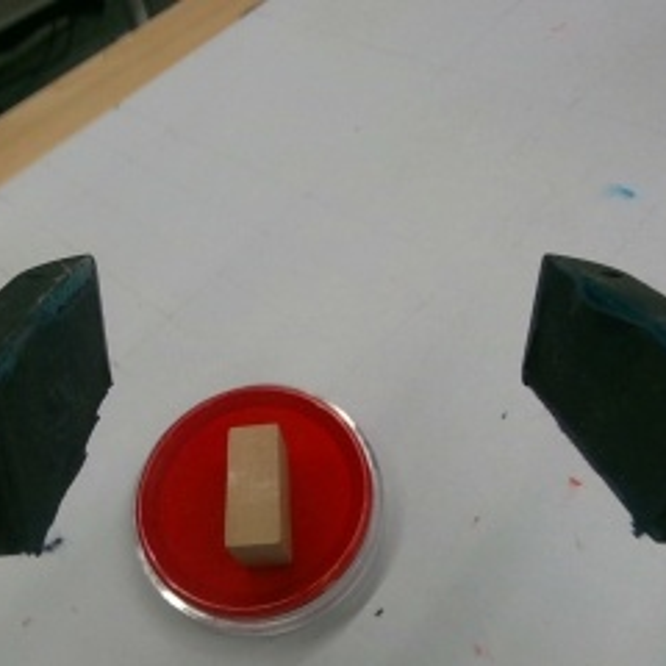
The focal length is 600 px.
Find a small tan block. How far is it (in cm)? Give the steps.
Location: (259, 492)
Edges: (226, 493), (289, 493)
Apparent span = 289 - 226 = 63 px
Real span ≈ 1.8 cm
Distance from the camera = focal length * real span / apparent span = 600 * 1.8 / 63 = 17.1 cm
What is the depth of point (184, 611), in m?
0.174
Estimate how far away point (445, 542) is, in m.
0.184
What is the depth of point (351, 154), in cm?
29.9
